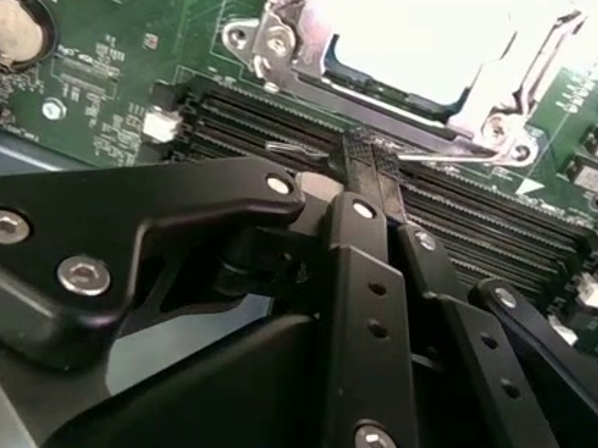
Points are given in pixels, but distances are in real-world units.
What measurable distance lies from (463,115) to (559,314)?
7.9 cm

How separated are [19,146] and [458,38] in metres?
0.150

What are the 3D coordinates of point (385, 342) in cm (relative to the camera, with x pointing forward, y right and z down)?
(8.0, 1.2, 1.7)

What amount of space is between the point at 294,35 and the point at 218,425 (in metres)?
0.124

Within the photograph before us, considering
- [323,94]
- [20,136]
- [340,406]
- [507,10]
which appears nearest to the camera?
[340,406]

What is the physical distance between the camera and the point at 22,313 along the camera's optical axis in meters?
0.067

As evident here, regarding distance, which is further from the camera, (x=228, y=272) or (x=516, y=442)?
(x=228, y=272)

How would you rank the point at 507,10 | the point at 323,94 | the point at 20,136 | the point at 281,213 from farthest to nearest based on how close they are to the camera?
the point at 20,136 → the point at 323,94 → the point at 507,10 → the point at 281,213

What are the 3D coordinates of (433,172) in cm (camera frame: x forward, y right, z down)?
(18.4, 4.4, -1.7)

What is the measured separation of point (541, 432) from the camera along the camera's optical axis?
0.254 ft

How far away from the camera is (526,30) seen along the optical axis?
0.151m

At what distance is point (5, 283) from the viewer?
0.067 m

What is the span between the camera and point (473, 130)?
168 mm

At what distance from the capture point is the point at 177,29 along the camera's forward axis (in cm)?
17.2

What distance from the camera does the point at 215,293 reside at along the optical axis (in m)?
0.108

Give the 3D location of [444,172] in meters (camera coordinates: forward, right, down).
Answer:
(0.184, 0.047, -0.017)

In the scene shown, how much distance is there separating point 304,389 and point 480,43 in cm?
11.7

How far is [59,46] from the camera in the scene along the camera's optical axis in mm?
181

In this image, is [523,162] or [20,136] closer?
[523,162]

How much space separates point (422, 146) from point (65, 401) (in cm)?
13.8

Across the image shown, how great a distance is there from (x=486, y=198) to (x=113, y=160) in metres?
0.128

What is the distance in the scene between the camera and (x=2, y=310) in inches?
2.68

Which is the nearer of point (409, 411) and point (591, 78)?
point (409, 411)
